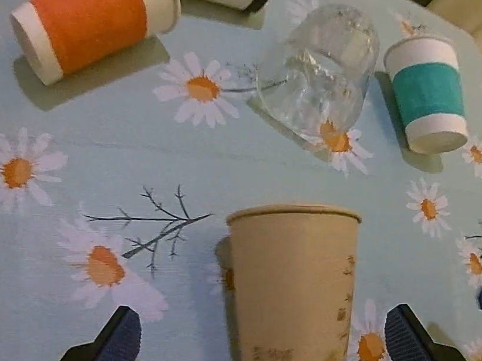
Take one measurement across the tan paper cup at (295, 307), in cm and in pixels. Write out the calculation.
Physical size ≈ 5.9 cm
Endpoints: (229, 301), (351, 312)
Apparent size = √((351 − 229)² + (312 − 301)²) = 122 px
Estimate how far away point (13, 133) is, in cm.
17.7
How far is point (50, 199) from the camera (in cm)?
17.8
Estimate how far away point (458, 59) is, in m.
0.43
